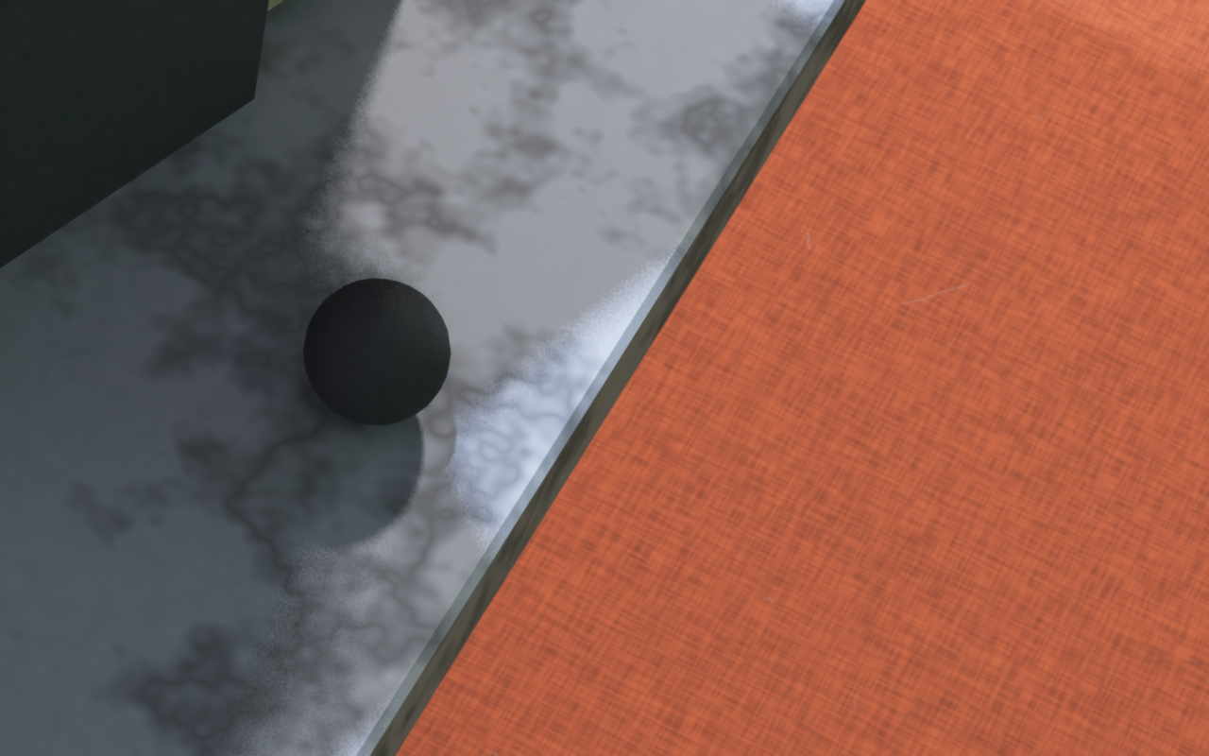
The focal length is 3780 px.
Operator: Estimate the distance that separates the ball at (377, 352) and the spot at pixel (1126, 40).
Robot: My estimate is 1.10 m.
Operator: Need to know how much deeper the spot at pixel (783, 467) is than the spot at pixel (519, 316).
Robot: The spot at pixel (783, 467) sits 0.80 m further back.
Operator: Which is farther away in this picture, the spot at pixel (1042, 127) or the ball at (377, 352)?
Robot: The spot at pixel (1042, 127) is the more distant one.
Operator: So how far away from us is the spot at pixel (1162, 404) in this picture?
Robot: Close to 1.70 m.
